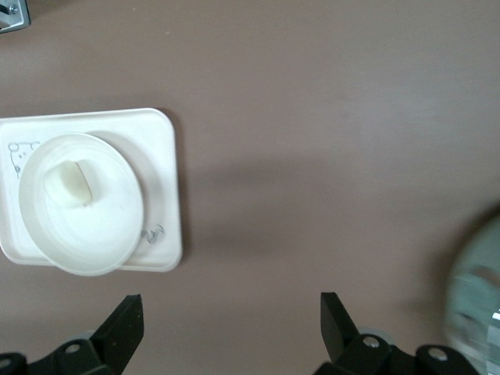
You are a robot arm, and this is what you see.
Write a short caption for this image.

Gripper above a white dish on a tray

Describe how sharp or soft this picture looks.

The picture looks a little soft, with fine details slightly blurred.

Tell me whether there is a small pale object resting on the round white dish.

Yes, a small pale object is sitting on the round white dish.

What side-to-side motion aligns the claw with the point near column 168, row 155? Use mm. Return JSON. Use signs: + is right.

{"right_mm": -96}

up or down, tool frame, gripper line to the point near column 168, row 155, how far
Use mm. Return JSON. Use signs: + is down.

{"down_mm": -75}

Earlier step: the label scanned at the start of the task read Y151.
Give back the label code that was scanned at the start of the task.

The label scanned at the start of the task read Y151.

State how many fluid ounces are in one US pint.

16 US fluid ounces

